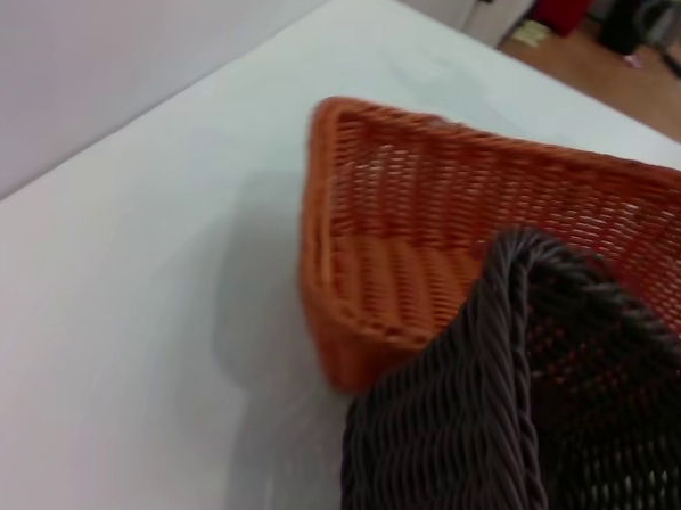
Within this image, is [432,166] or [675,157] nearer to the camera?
[432,166]

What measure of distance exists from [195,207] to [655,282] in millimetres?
365

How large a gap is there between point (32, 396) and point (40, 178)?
0.171m

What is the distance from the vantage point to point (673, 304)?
1.773 feet

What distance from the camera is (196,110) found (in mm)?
591

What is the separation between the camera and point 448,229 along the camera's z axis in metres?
0.554

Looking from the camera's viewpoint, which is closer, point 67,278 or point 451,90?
point 67,278

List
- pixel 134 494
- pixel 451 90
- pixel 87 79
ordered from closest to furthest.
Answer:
pixel 134 494 → pixel 87 79 → pixel 451 90

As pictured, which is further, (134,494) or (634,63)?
(634,63)

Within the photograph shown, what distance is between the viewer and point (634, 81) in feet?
9.086

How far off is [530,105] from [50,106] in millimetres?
532

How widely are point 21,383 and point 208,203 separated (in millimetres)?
196

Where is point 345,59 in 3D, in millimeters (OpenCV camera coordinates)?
(5, -207, 739)

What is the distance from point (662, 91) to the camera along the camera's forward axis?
109.41 inches

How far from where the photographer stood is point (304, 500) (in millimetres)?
379

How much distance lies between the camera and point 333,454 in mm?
403

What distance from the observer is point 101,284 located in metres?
0.440

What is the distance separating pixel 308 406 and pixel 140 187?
20.9 centimetres

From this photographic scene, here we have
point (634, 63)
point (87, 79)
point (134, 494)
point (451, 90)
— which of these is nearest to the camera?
point (134, 494)

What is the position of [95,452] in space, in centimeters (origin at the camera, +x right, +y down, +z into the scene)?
(-12.9, 10.4, 36.6)

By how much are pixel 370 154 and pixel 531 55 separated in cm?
237.7

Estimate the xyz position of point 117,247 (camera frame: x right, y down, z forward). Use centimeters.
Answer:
(-14.8, -0.5, 46.3)

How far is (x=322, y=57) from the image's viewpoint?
2.381ft
